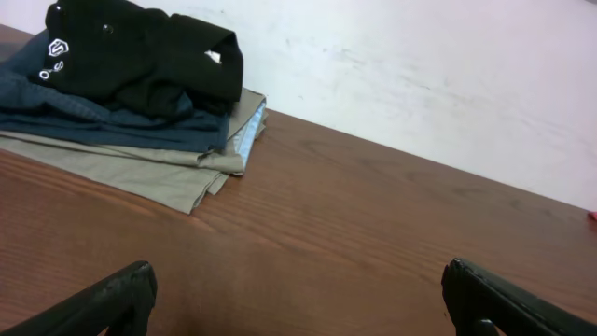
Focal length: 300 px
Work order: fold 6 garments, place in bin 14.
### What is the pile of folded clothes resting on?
The folded clothes are resting on a brown wooden surface.

### Order the surface at <386, 27> and the surface at <192, 282> by distance to the camera: which is closest?
The surface at <192, 282>.

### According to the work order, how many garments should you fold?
6 garments

### Which lies at a shorter distance from the camera: the surface at <187, 36> or the white wall at pixel <420, 75>?
The surface at <187, 36>.

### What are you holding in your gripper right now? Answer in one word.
Nothing

### How far away from the viewer does the surface at <274, 77> sit?
56.3 cm.

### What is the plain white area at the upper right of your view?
It is a wall.

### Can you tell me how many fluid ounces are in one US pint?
There are 16 US fluid ounces in one US pint.

